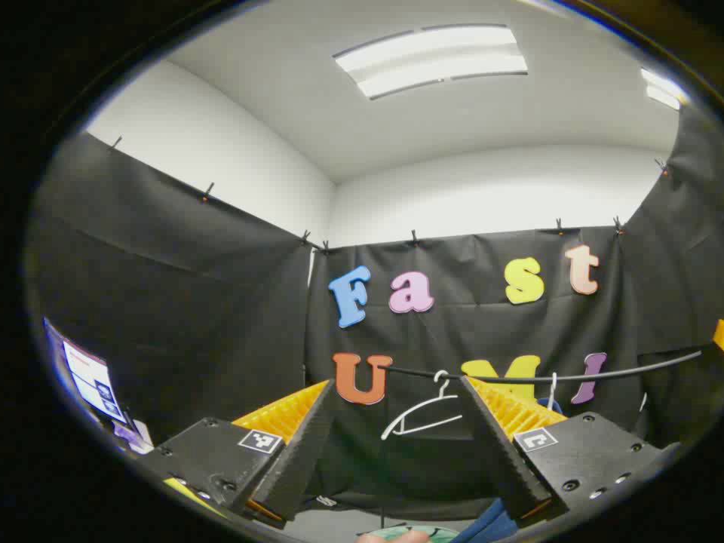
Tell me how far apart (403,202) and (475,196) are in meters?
0.631

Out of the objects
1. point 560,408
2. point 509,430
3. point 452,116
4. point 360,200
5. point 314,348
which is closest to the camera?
point 509,430

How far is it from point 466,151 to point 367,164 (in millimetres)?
1029

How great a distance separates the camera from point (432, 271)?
3.456ft

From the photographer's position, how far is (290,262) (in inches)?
42.89

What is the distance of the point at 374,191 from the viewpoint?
224.3cm

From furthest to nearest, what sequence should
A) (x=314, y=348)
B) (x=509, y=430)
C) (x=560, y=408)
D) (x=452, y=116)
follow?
1. (x=452, y=116)
2. (x=314, y=348)
3. (x=560, y=408)
4. (x=509, y=430)

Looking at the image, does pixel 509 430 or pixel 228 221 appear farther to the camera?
pixel 228 221

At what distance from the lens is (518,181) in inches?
60.54

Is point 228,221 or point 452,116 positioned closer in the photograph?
point 228,221

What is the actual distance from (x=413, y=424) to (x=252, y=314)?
840 millimetres

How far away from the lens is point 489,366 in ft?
2.630

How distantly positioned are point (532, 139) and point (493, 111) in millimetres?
538

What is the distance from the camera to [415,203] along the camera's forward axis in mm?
1946

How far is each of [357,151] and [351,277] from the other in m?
1.719

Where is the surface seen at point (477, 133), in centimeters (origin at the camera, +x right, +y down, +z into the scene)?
(97.6, -144.8, 166.6)

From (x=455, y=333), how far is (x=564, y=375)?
536mm

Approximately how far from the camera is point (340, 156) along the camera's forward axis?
224.0 cm

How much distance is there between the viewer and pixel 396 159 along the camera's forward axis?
2.203 metres

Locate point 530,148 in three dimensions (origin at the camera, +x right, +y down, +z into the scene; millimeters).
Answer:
(1525, -1364, 1581)

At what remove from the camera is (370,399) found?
923 mm

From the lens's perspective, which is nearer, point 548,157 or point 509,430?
point 509,430

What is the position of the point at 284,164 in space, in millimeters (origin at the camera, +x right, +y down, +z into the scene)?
(-754, -1110, 1969)
